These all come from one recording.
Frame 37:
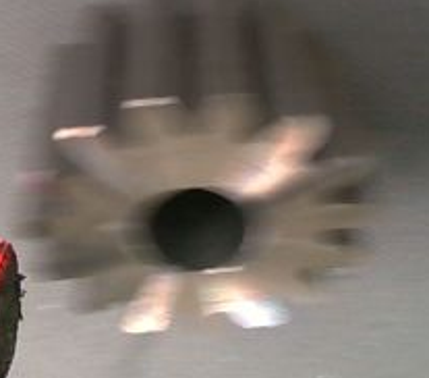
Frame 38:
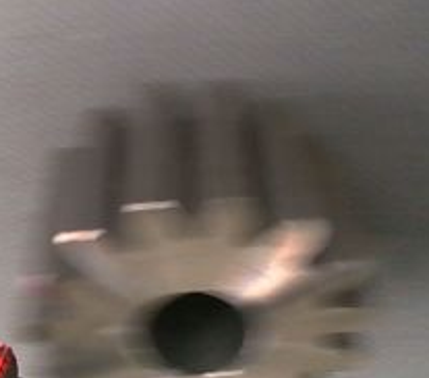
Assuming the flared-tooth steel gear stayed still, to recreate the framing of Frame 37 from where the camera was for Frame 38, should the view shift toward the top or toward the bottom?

Toward the bottom.

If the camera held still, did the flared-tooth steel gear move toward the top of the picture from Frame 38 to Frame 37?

Yes.

